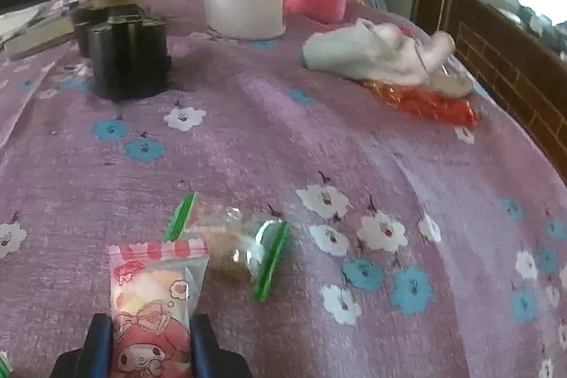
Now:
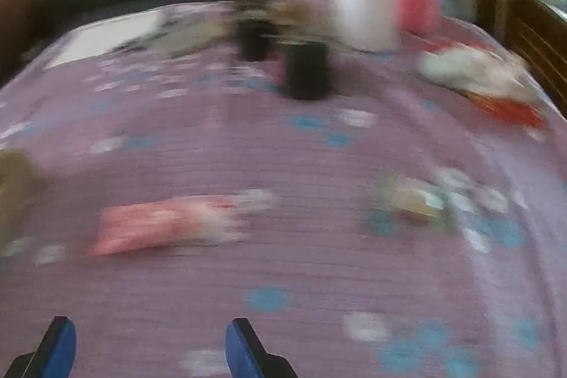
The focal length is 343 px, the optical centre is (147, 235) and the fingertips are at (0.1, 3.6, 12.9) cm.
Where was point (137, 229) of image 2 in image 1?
out of view
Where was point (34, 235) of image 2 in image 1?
out of view
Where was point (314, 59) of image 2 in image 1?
[127, 47]
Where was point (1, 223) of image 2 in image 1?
out of view
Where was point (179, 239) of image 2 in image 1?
out of view
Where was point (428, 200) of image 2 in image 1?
[242, 247]
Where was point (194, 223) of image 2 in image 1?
out of view
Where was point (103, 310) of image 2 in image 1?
out of view
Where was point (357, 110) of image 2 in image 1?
[191, 108]
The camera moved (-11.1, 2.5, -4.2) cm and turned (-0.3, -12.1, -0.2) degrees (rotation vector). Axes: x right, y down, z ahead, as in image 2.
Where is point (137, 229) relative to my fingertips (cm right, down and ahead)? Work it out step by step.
In image 1: out of view, so can't triangulate
Estimated depth ~ 21.8 cm
Right of the camera = (x - centre x) * depth / focal length = (137 - 147) * 21.8 / 343 = -0.6 cm
Down from the camera = (y - centre y) * depth / focal length = (229 - 235) * 21.8 / 343 = -0.4 cm
Offset = (right, down, depth) - fingertips = (-0.6, -0.4, 21.8) - (0.1, 3.6, 12.9) = (-0.7, -4.0, 8.9) cm
Between the fingers? no
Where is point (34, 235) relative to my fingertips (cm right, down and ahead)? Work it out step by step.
In image 1: out of view, so can't triangulate
Estimated depth ~ 26.4 cm
Right of the camera ~ -9.1 cm
Down from the camera ~ 0.0 cm
Offset = (right, down, depth) - fingertips = (-9.1, 0.0, 26.4) - (0.1, 3.6, 12.9) = (-9.2, -3.6, 13.5) cm
Between the fingers? no
